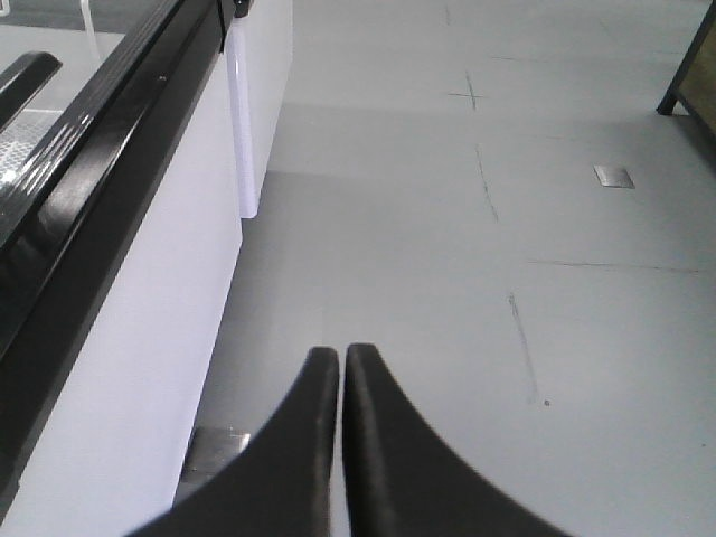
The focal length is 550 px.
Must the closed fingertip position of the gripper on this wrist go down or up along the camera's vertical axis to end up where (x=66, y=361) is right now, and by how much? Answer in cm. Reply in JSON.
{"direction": "down", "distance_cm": 4.7}

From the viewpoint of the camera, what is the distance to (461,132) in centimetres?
205.7

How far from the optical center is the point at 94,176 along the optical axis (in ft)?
1.387

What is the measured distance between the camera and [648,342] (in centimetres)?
138.1

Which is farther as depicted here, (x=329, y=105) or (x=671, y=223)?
(x=329, y=105)

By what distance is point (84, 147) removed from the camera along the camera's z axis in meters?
0.451

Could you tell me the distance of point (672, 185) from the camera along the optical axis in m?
1.890

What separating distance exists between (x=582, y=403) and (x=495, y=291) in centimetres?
35.1

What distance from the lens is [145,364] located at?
57.3 centimetres

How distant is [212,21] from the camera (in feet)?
2.342

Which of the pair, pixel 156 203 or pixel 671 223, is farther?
pixel 671 223

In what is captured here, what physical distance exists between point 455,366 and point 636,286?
60.8cm

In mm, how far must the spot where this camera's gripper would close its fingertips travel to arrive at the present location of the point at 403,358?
1208

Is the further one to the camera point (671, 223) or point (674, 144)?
point (674, 144)

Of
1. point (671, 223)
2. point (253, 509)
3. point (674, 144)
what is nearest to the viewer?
point (253, 509)

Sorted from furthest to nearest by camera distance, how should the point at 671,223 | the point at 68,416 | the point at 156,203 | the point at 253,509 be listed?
the point at 671,223
the point at 156,203
the point at 68,416
the point at 253,509

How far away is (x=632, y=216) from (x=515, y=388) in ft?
2.706

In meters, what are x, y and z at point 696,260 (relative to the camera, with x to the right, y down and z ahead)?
(1.019, 0.043, 1.615)

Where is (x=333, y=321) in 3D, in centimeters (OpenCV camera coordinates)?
(-2.7, 18.9, 136.5)

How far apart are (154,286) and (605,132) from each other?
79.12 inches

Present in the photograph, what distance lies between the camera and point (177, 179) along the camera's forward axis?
0.631 metres

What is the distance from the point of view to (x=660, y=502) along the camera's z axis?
1087mm

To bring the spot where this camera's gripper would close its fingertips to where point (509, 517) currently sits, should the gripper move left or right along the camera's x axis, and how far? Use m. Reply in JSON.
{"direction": "right", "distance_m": 0.018}

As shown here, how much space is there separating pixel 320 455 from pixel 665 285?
1704mm

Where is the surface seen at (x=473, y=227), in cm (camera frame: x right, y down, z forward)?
(38.8, -5.3, 166.2)

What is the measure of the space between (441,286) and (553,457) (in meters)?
0.493

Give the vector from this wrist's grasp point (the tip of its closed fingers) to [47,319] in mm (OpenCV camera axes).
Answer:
(-183, 16, 223)
